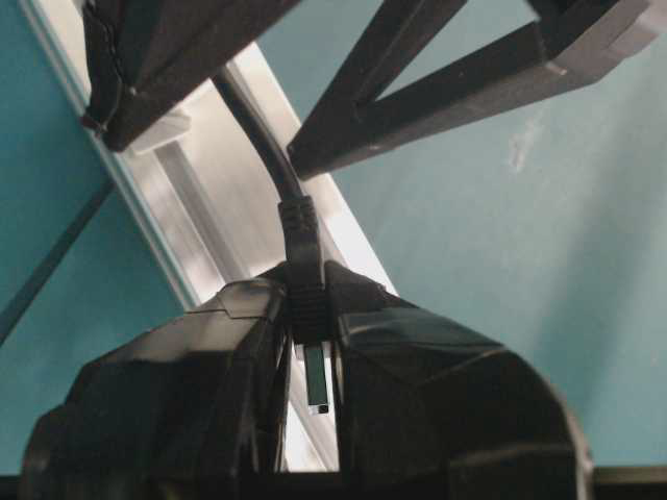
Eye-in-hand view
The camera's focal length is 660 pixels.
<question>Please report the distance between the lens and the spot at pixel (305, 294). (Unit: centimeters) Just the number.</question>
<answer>13.3</answer>
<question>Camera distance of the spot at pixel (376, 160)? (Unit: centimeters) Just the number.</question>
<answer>24.2</answer>
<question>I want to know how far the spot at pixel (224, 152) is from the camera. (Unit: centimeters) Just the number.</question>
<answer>19.4</answer>
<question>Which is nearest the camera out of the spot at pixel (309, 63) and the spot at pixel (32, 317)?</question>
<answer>spot at pixel (32, 317)</answer>
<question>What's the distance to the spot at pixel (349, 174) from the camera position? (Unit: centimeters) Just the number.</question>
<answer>23.8</answer>
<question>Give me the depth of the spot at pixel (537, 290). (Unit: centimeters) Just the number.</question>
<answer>25.1</answer>
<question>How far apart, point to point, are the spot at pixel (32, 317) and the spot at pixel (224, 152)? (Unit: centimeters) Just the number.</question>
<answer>7.5</answer>
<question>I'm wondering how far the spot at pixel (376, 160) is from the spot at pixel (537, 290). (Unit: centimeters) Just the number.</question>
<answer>7.8</answer>
